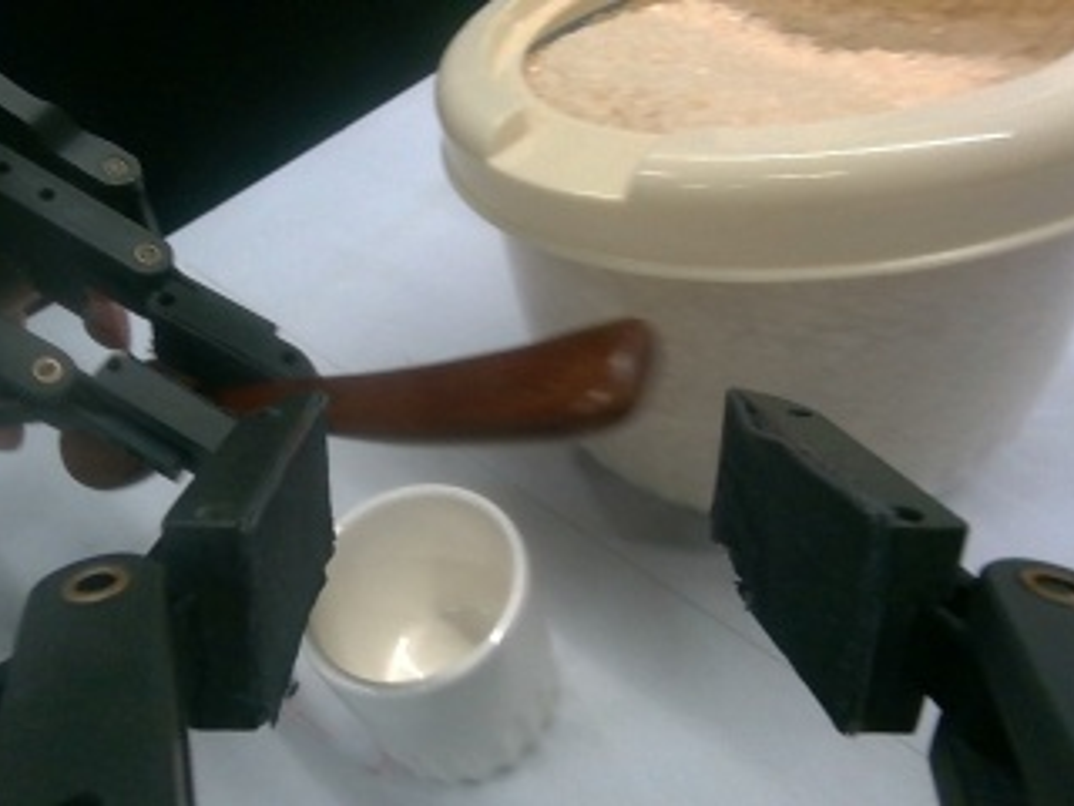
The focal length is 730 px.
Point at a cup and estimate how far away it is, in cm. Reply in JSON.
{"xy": [431, 636], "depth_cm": 24.0}
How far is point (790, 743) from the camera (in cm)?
20.5
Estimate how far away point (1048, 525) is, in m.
0.229
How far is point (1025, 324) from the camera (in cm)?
17.4
